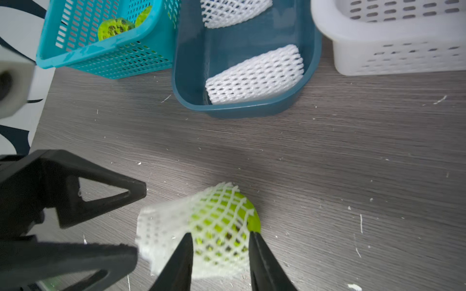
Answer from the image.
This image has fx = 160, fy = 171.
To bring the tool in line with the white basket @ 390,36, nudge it right.
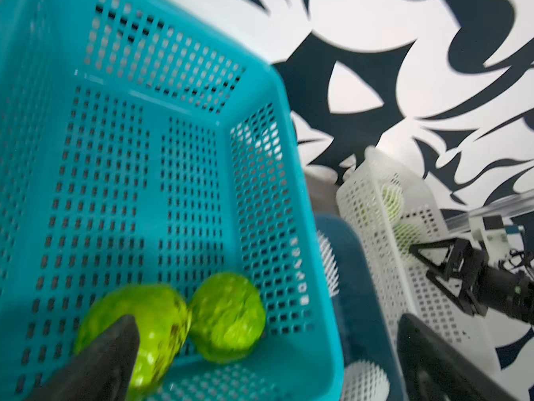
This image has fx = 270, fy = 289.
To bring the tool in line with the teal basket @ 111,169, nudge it left.
